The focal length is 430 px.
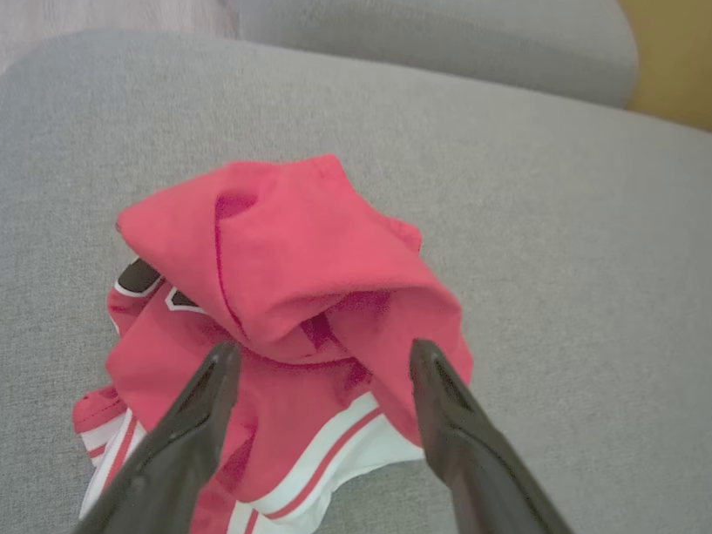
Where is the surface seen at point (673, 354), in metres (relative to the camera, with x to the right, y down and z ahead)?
(0.308, 0.086, 0.444)

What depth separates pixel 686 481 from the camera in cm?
38.2

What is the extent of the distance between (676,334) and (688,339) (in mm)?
18

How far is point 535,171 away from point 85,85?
432 millimetres

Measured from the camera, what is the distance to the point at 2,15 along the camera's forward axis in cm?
74.0

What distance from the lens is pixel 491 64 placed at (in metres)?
0.637

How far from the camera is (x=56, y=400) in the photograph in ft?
0.724

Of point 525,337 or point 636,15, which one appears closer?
point 525,337

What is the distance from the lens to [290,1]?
20.61 inches

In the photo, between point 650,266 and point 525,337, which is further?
point 650,266

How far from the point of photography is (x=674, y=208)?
0.537 meters

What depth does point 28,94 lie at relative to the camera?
316 mm

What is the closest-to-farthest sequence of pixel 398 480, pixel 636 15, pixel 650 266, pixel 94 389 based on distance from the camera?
pixel 94 389 < pixel 398 480 < pixel 650 266 < pixel 636 15

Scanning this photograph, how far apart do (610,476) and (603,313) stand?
146 millimetres

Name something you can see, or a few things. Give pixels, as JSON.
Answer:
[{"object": "jersey", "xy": [286, 266]}]

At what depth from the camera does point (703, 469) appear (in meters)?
0.397

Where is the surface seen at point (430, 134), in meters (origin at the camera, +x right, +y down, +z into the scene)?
(0.072, -0.130, 0.442)

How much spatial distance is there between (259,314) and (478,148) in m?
0.369
